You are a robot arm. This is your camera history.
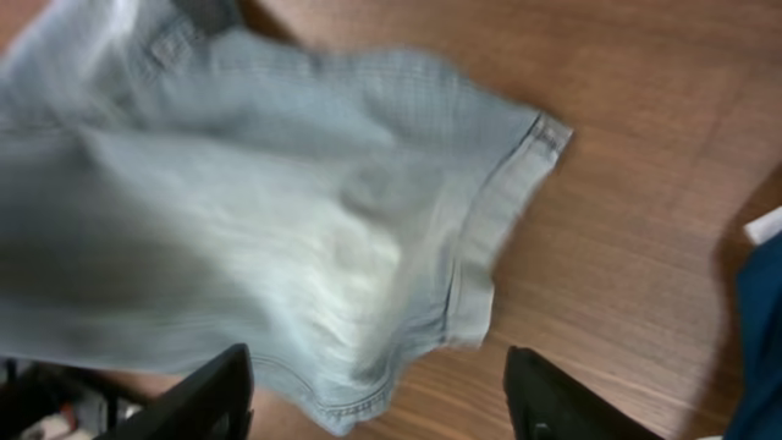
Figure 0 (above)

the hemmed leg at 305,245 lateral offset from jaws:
left: 67 mm
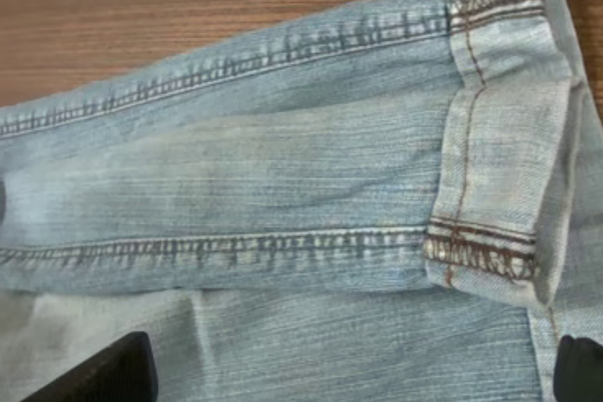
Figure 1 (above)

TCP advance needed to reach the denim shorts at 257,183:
101 mm
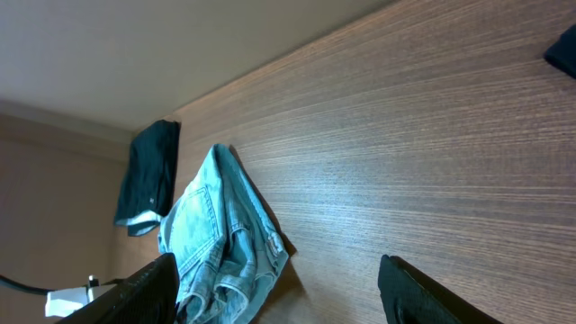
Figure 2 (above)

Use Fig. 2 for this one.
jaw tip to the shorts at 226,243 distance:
322 mm
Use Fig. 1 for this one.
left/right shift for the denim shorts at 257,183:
left: 40 mm
